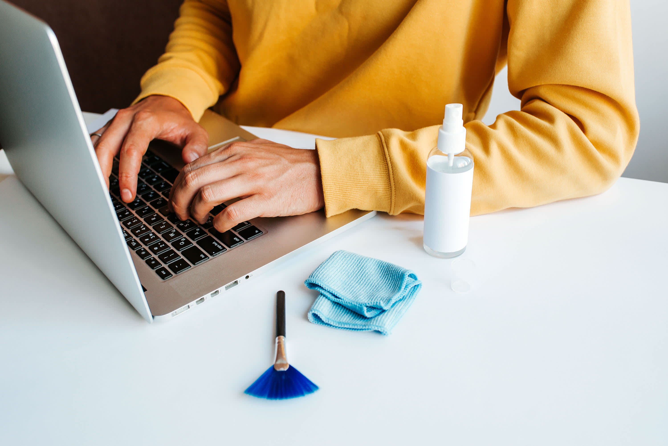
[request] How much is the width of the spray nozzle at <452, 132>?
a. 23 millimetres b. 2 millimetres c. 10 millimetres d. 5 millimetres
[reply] a. 23 millimetres
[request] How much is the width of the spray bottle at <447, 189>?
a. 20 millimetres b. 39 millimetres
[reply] b. 39 millimetres
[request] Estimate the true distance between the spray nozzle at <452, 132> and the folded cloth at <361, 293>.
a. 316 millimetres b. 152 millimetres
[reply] b. 152 millimetres
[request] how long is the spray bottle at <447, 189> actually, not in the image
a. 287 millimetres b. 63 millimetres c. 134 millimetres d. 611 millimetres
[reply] c. 134 millimetres
